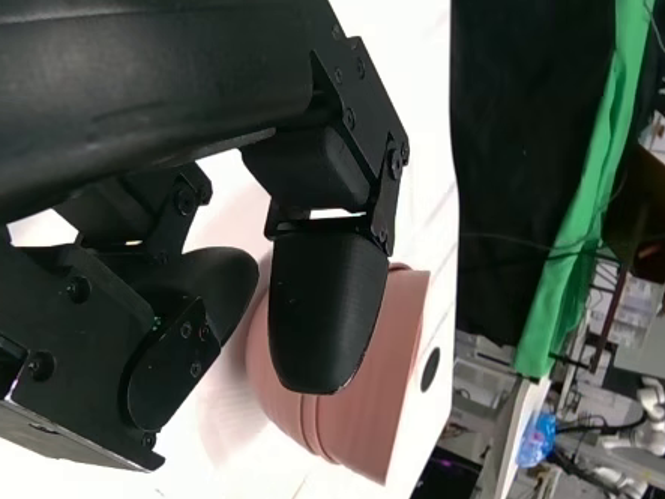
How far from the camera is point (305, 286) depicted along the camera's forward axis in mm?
120

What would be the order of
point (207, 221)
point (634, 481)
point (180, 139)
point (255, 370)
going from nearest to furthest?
point (180, 139)
point (207, 221)
point (255, 370)
point (634, 481)

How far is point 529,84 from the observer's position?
0.858 metres

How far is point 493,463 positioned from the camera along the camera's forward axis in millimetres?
1506

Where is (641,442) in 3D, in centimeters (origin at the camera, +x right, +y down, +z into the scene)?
(135.4, 84.7, 258.8)

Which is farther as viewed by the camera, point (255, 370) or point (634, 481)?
point (634, 481)

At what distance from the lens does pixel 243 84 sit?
0.262 feet

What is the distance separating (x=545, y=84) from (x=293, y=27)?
0.843 metres

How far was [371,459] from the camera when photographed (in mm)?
294

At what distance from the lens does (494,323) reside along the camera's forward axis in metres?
1.151

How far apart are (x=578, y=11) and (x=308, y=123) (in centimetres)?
78.7

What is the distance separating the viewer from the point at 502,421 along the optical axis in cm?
143.1

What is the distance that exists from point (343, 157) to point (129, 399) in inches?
2.35

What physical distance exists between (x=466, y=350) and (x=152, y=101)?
122.1 centimetres

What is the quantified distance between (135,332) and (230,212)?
208 millimetres

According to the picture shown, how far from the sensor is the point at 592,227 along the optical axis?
1.017 meters

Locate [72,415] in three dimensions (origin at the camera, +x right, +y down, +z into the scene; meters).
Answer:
(-0.038, 0.024, 0.085)

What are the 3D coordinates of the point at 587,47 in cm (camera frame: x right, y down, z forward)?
(33.8, -26.7, 79.5)

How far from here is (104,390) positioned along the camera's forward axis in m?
0.091

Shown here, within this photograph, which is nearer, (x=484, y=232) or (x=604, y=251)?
(x=484, y=232)

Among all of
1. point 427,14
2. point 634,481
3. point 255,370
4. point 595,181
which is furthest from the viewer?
point 634,481

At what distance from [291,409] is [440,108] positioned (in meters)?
0.325

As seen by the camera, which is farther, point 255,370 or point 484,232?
point 484,232
